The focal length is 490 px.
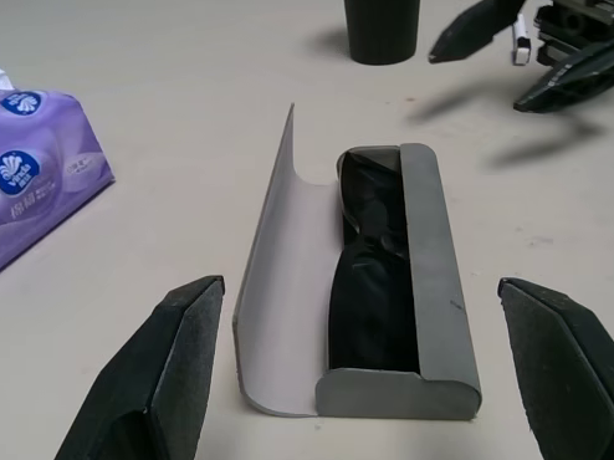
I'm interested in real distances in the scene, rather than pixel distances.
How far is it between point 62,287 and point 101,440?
0.208m

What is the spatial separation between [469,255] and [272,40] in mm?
365

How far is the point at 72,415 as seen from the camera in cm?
19.3

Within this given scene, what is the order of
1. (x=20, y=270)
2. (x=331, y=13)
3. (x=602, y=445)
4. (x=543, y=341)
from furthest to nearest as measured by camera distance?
(x=331, y=13)
(x=20, y=270)
(x=543, y=341)
(x=602, y=445)

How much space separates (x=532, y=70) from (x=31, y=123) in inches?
14.13

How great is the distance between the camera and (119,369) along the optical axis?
0.083m

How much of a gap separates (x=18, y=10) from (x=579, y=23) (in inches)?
31.78

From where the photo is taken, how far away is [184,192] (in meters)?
0.310

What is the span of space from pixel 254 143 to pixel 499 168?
0.539 feet

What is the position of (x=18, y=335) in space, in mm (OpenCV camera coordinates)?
(-137, 50, 230)

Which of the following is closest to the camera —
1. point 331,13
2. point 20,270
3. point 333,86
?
point 20,270

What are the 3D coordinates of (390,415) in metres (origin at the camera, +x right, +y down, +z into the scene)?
(0.030, 0.067, 0.174)

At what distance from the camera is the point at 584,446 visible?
0.078 m

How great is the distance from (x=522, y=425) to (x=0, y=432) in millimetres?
198

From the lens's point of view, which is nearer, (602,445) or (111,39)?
(602,445)

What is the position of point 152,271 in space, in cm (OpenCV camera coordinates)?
(-8.0, 2.2, 25.4)

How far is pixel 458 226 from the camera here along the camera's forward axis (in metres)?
0.252

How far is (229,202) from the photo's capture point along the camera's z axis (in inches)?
11.58

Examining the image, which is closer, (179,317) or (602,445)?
(602,445)

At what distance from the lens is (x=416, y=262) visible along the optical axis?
20.0cm

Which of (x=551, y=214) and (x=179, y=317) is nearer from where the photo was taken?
(x=179, y=317)

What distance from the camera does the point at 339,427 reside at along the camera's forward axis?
0.577 ft

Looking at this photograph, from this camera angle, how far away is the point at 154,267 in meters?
0.256
